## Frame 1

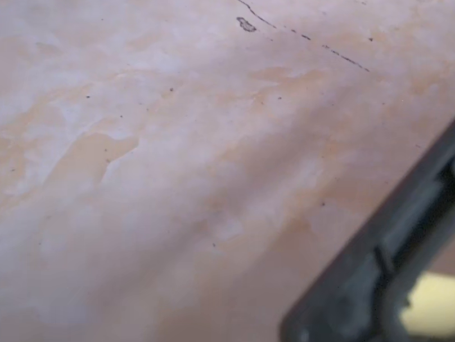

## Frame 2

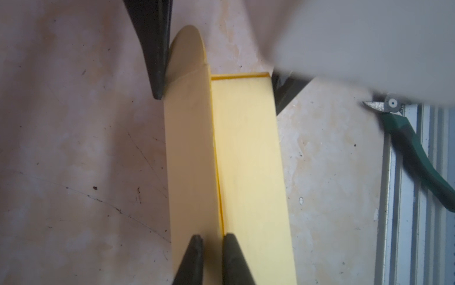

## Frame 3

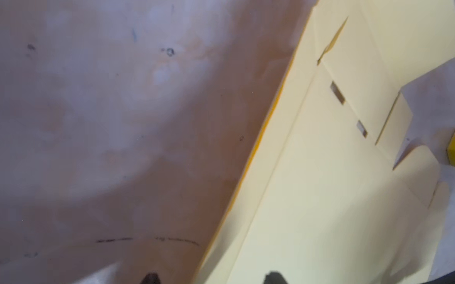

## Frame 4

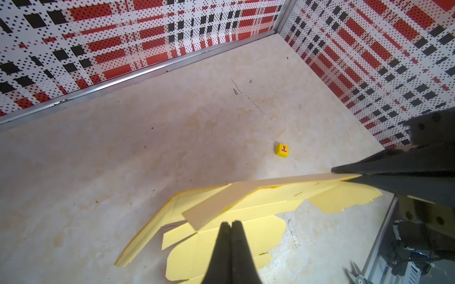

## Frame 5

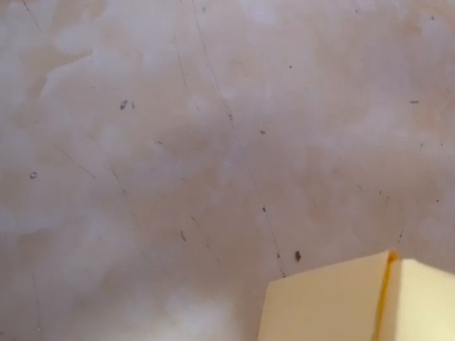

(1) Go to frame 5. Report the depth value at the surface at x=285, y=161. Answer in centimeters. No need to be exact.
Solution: 21 cm
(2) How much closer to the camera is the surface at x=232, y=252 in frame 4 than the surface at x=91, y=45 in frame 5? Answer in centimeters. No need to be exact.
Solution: 13 cm
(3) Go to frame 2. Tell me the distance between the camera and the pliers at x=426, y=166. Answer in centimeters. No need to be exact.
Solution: 26 cm
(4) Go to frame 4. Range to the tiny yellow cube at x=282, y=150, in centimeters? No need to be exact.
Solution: 45 cm
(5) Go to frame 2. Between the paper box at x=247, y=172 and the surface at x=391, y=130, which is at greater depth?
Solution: the surface at x=391, y=130
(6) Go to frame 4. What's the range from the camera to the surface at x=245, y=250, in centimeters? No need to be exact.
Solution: 7 cm
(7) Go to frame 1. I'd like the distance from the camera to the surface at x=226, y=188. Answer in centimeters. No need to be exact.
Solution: 20 cm
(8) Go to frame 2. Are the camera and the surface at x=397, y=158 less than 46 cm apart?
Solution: yes
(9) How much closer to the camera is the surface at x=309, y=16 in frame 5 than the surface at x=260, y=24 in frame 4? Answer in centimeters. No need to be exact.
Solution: 44 cm
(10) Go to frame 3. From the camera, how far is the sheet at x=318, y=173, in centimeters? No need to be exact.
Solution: 15 cm
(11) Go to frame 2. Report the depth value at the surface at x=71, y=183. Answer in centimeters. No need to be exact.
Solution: 18 cm
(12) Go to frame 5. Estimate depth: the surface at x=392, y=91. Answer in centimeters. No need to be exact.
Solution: 23 cm
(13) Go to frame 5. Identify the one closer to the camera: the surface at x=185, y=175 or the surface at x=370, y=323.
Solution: the surface at x=370, y=323
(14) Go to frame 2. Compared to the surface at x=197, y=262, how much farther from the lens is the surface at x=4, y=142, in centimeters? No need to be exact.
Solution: 10 cm
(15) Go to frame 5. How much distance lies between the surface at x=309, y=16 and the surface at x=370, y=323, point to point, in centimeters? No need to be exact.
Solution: 17 cm
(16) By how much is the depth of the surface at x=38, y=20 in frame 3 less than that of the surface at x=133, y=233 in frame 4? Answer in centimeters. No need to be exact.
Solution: 23 cm
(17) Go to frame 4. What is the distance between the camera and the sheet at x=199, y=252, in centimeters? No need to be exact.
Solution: 24 cm
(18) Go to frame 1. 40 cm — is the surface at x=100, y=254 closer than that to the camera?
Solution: yes
